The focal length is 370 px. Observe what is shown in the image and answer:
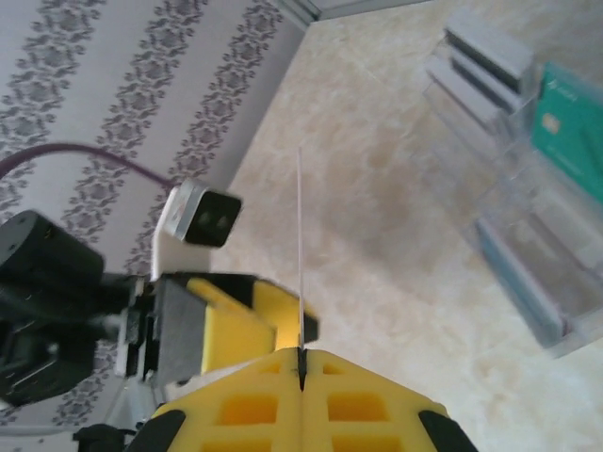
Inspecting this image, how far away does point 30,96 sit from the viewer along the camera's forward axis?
22.62 inches

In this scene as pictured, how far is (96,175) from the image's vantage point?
660 mm

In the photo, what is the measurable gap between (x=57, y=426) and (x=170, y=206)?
0.814 m

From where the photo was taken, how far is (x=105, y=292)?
10.86 inches

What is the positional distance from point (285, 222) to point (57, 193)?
0.416 m

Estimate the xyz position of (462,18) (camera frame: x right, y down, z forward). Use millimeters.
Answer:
(105, -139, 240)

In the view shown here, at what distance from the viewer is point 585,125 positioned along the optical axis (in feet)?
0.574

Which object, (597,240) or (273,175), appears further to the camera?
(273,175)

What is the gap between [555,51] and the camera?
0.308 metres

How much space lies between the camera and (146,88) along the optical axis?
649 mm

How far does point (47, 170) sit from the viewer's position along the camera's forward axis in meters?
0.620

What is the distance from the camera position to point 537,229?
274 mm

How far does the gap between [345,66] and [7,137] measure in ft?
1.770

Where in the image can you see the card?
(300,254)

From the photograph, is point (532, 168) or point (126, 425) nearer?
point (532, 168)

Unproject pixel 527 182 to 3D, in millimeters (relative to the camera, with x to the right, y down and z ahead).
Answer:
(179, -38, 291)

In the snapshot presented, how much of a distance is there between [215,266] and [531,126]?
1.809 ft

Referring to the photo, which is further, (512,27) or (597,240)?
(512,27)
